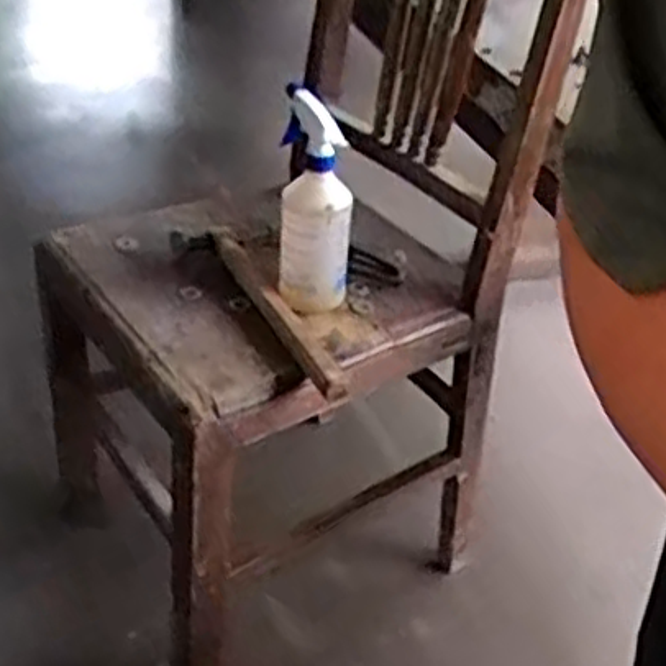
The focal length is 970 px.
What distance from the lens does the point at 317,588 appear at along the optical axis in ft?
4.029

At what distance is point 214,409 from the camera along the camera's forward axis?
0.882 meters

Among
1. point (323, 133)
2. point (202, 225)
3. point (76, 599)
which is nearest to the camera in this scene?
point (323, 133)

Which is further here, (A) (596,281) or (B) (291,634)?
(B) (291,634)

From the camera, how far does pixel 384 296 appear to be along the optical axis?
41.76 inches

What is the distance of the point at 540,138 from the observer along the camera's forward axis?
97.1 cm

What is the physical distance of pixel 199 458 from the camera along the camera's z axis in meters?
0.888

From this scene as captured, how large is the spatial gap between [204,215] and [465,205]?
0.319 meters

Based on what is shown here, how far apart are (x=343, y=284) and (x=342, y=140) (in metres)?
0.158

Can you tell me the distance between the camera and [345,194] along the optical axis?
0.955m

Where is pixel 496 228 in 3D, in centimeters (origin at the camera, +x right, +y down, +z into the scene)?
(16.7, -10.7, 100.2)

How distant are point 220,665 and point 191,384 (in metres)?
0.404

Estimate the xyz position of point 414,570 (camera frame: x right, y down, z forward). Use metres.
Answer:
(0.108, 0.315, 1.314)

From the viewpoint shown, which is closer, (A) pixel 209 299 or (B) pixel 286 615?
(A) pixel 209 299

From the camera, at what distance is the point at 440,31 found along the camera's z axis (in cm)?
103.4

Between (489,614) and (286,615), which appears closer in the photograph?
(286,615)

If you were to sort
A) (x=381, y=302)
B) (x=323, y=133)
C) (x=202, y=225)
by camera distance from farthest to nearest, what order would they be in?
(x=202, y=225) → (x=381, y=302) → (x=323, y=133)

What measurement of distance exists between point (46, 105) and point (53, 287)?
1.149 meters

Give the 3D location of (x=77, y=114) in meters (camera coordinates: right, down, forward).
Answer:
(-0.582, -0.500, 2.186)

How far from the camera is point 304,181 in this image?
0.959 meters

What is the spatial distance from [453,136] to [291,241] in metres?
0.236

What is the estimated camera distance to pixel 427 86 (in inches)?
41.86

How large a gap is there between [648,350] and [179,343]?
649 mm
